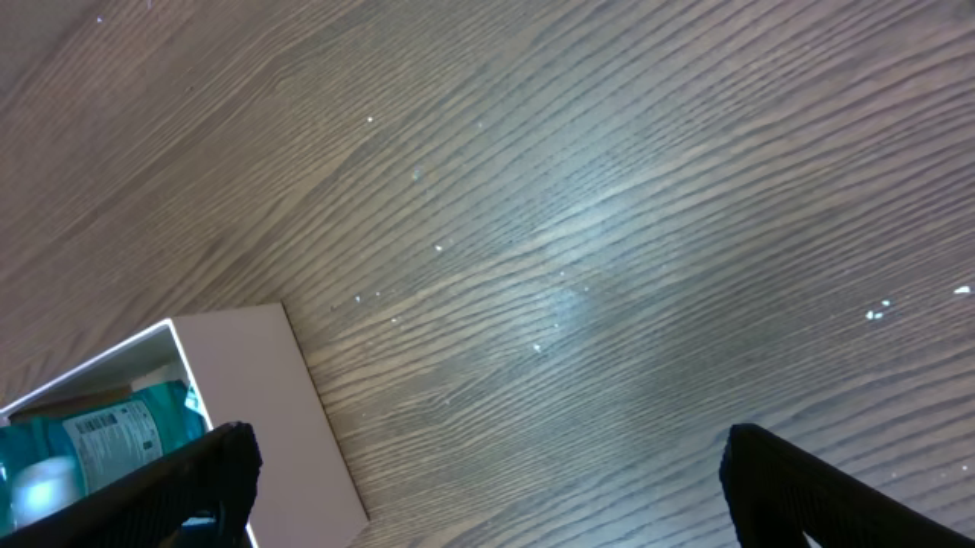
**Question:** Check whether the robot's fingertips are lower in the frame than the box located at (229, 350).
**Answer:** Yes.

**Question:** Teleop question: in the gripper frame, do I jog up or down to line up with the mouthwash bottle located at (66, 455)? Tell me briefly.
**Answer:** Move the gripper down.

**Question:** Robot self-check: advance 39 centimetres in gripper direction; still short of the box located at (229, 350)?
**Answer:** no

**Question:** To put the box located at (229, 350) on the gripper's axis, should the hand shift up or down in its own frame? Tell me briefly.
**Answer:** It's down in the gripper's frame.

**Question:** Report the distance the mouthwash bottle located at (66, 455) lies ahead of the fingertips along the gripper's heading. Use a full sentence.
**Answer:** Along the tool axis, the mouthwash bottle located at (66, 455) sits beyond the tool tip by 16.9 centimetres.

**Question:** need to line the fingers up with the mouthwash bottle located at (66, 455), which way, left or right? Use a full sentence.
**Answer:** Relative to the end effector, the mouthwash bottle located at (66, 455) falls on the left.

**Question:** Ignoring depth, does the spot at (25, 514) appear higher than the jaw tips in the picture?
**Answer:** No.

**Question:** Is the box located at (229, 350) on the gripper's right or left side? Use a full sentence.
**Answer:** Measured against the claw, the box located at (229, 350) lies left.

